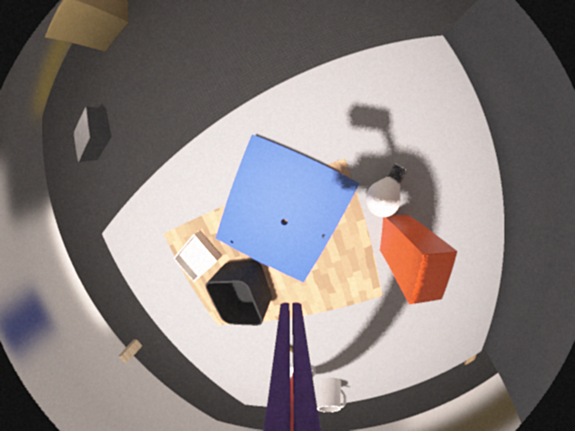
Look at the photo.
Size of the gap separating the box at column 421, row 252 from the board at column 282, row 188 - 6.9cm
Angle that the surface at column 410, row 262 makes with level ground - 90 degrees
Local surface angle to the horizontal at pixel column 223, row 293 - 90 degrees
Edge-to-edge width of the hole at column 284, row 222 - 1.2cm
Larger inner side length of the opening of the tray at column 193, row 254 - 10.0cm
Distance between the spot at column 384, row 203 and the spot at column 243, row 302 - 36.6cm
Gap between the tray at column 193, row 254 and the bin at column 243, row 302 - 1.5cm
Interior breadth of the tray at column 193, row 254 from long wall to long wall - 7.0cm
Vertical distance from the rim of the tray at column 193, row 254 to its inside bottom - 2.1cm
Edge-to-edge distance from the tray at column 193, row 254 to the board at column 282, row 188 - 3.2cm
